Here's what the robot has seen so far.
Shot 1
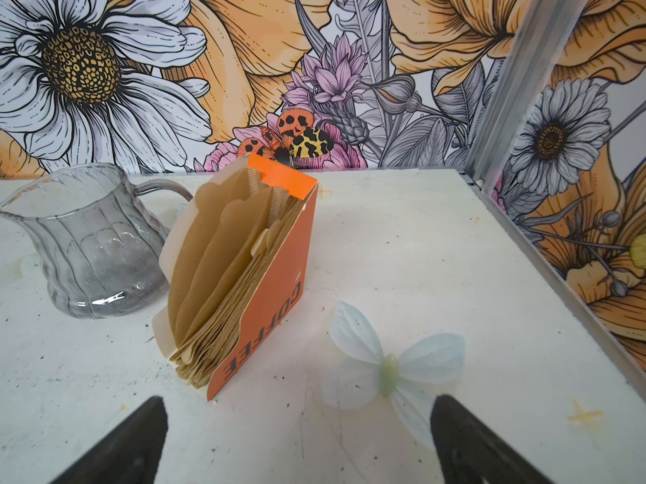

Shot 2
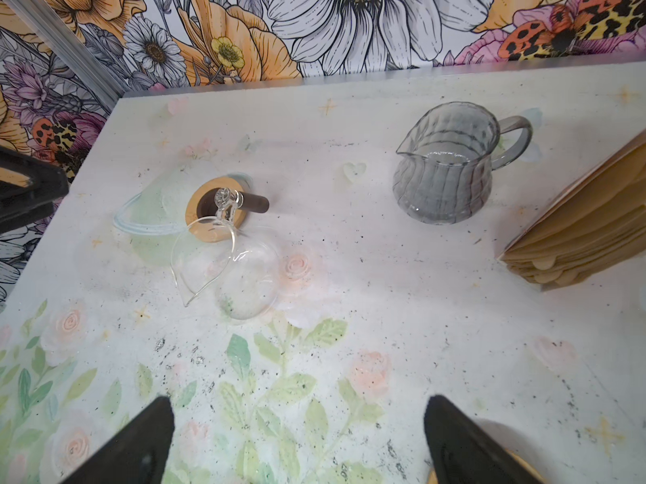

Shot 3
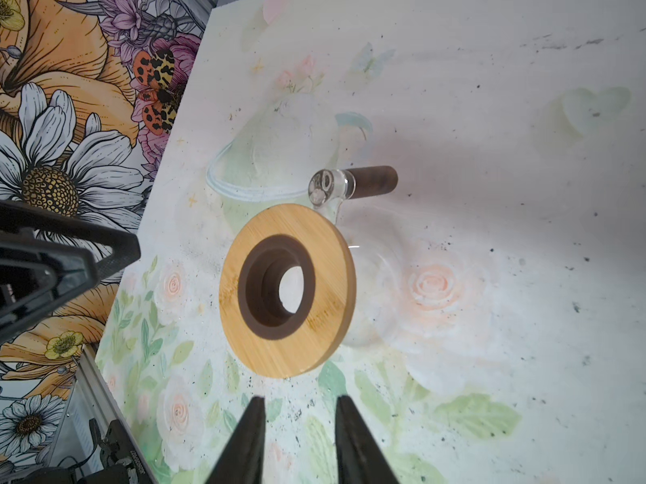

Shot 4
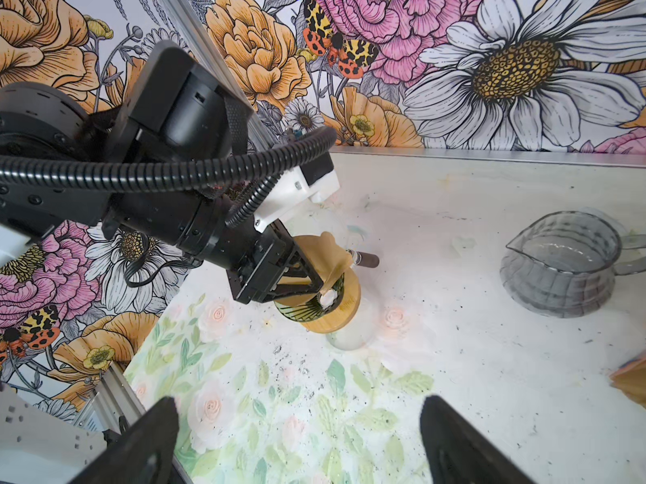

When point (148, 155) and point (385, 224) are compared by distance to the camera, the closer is point (148, 155).
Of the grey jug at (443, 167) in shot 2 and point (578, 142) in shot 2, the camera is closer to the grey jug at (443, 167) in shot 2.
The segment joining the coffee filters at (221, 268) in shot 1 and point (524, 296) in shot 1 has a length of 10 inches.
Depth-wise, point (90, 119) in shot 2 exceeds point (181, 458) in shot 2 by 13 inches.
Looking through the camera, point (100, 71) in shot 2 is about 24 inches away.
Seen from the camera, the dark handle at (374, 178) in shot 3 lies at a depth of 8 inches.
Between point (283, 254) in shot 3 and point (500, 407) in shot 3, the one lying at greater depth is point (500, 407) in shot 3.
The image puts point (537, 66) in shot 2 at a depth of 17 inches.
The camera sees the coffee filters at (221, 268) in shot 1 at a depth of 6 inches.
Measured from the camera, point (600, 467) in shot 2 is 10 inches away.
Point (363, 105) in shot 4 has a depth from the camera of 24 inches.
